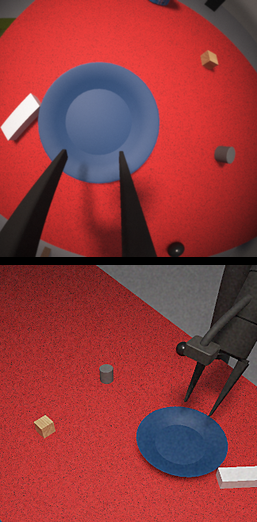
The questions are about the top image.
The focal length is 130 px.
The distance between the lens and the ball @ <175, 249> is 195 mm.
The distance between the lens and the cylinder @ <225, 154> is 222 mm.
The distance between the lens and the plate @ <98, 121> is 201 mm.
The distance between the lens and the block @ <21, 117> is 156 mm.
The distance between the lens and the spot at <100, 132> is 201 mm.
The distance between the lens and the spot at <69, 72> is 177 mm.
